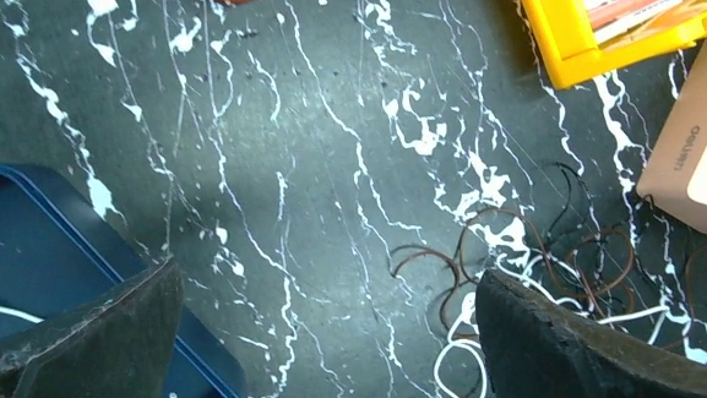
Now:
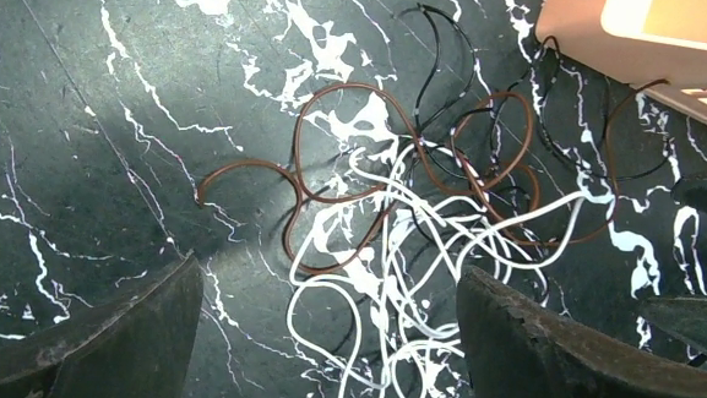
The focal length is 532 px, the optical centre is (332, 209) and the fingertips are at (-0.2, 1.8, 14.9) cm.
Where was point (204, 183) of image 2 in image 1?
[397, 262]
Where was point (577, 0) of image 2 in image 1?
[670, 172]
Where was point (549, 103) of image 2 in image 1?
[642, 240]
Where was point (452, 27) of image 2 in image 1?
[577, 179]
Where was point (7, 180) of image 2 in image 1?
[281, 241]
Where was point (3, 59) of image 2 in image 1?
[296, 167]
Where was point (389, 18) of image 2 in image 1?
[534, 169]
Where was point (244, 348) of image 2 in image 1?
[402, 384]
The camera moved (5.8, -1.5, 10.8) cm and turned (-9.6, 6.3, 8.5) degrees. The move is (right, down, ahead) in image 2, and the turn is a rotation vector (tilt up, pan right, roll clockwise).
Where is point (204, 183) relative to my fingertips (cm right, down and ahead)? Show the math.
Same point in image 1: (397, 262)
Lens distortion: small
Without the rotation = (397, 262) rotated by (9.6, -6.3, -8.5) degrees = (339, 167)
Disparity in x = 339 - 204 = 135 px
Pixels from centre = 339 - 332 = 7 px
Depth = (focal length * move right - pixels from centre * move ahead) / disparity = (532 * 5.8 - 7 * 10.8) / 135 = (3085.6 - 75.6) / 135 = 3010 / 135 = 22.3 cm
Right of the camera = (x - centre x) * depth / focal length = (204 - 332) * 22.3 / 532 = -5.4 cm
Down from the camera = (y - centre y) * depth / focal length = (183 - 209) * 22.3 / 532 = -1.1 cm
From the fingertips = (right, down, depth) - fingertips = (-5.4, -1.1, 22.3) - (-0.2, 1.8, 14.9) = (-5.2, -2.9, 7.4) cm
Is that point where the fingertips would close? no
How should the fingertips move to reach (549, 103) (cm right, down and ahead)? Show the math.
Same point in image 1: (642, 240)
Lens distortion: small, but the point shifts too little to triangulate reliably
Depth ≈ 26.8 cm
Right of the camera = (x - centre x) * depth / focal length = (549 - 332) * 26.8 / 532 = 10.9 cm
Down from the camera = (y - centre y) * depth / focal length = (103 - 209) * 26.8 / 532 = -5.3 cm
From the fingertips = (right, down, depth) - fingertips = (10.9, -5.3, 26.8) - (-0.2, 1.8, 14.9) = (11.1, -7.1, 11.9) cm
Is that point where the fingertips would close? no
